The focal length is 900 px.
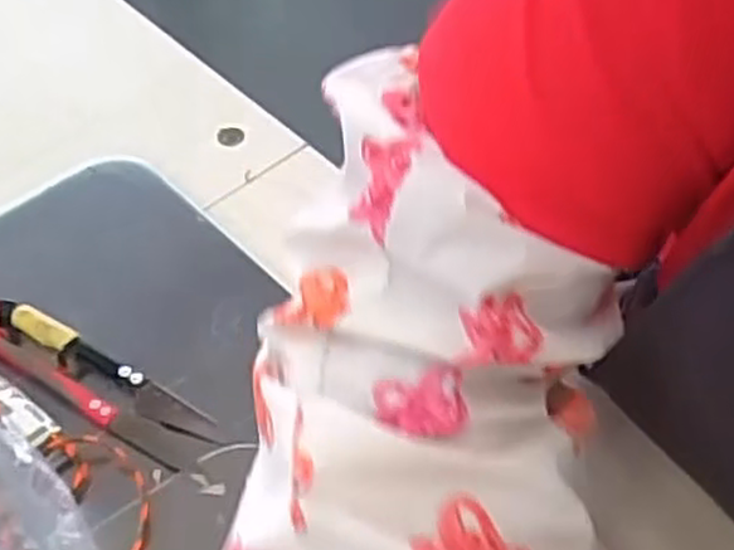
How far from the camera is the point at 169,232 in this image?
380 mm

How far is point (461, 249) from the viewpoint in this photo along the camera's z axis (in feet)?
0.69

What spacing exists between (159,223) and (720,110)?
0.829ft

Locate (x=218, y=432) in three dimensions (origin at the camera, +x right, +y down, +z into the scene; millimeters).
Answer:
(-51, 55, 319)

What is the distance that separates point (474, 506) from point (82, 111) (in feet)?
0.97

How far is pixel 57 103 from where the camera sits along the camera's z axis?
1.449 ft

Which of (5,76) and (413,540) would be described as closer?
(413,540)

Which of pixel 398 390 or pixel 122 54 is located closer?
pixel 398 390

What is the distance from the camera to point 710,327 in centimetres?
20.6

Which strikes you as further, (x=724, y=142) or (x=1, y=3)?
(x=1, y=3)

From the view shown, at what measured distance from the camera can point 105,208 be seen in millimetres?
387

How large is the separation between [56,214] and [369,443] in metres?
0.22

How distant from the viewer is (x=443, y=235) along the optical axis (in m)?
0.21

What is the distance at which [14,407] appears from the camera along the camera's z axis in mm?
323

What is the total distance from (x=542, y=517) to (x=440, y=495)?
0.097ft

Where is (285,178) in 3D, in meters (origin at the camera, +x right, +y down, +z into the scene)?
(-0.035, -0.042, 0.400)

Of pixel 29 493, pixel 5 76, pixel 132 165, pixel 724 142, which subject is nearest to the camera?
pixel 724 142

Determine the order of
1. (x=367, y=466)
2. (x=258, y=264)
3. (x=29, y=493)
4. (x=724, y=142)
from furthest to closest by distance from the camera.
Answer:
(x=258, y=264)
(x=29, y=493)
(x=367, y=466)
(x=724, y=142)

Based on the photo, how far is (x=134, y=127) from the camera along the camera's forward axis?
0.42 metres

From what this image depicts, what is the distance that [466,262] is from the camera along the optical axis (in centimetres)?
21.1

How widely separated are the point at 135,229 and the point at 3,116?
10.4 cm

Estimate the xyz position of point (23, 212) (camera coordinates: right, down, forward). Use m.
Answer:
(-0.139, -0.026, 0.388)

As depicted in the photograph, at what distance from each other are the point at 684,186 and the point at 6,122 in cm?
33.3
